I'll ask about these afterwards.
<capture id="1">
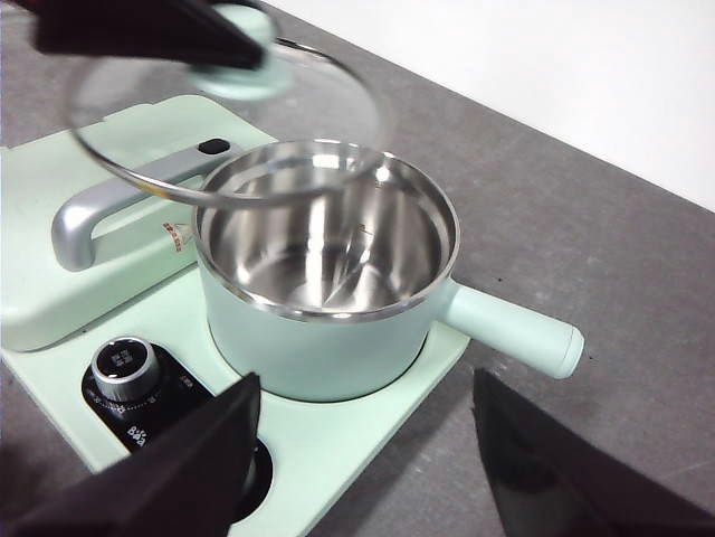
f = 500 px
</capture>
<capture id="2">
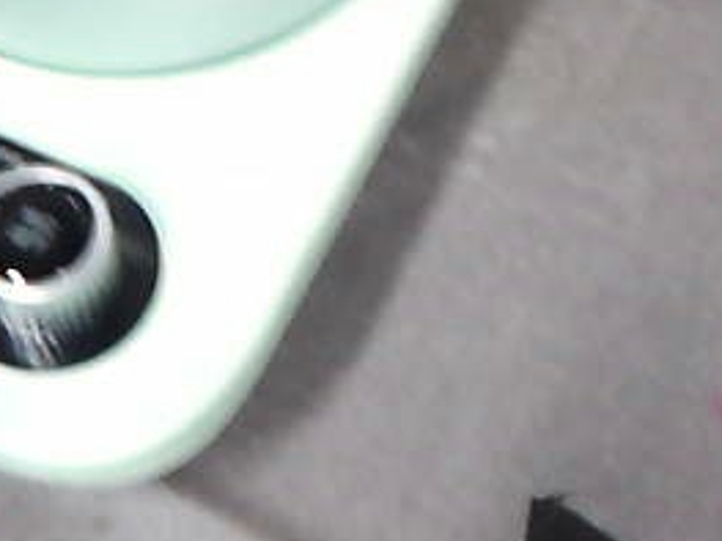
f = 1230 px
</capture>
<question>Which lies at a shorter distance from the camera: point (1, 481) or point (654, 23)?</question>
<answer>point (1, 481)</answer>
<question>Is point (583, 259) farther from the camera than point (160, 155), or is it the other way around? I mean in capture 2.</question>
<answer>point (583, 259)</answer>
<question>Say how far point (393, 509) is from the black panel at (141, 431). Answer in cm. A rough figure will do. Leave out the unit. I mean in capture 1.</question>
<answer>16</answer>
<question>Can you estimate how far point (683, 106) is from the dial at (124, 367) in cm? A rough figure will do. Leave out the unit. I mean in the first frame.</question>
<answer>62</answer>
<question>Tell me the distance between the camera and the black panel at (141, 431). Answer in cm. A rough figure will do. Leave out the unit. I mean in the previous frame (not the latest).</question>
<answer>28</answer>
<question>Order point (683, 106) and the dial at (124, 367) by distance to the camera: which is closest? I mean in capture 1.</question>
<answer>dial at (124, 367)</answer>
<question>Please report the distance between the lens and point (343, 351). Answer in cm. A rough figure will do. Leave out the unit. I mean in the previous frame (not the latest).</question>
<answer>27</answer>
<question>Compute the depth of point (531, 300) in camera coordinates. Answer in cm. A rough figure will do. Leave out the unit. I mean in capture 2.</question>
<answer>34</answer>
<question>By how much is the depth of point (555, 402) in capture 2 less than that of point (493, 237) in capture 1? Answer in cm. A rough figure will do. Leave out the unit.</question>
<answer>19</answer>
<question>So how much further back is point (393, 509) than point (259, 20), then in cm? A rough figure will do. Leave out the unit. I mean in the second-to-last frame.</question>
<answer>10</answer>
